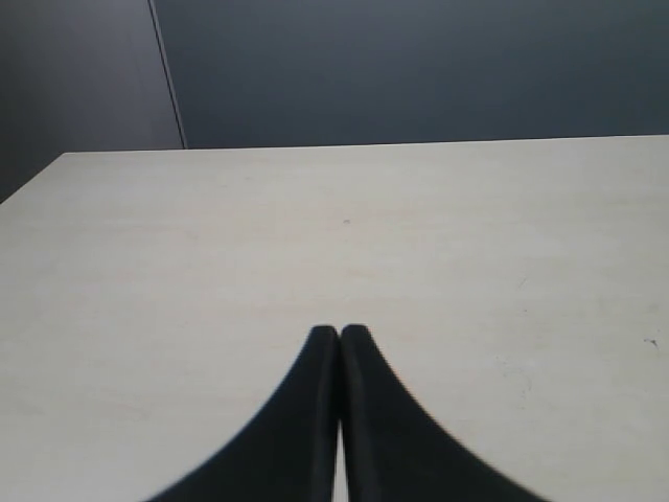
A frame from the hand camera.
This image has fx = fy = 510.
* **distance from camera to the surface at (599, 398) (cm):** 33
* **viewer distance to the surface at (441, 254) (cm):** 47
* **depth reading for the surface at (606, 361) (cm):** 35
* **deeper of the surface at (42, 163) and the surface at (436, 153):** surface at (42, 163)
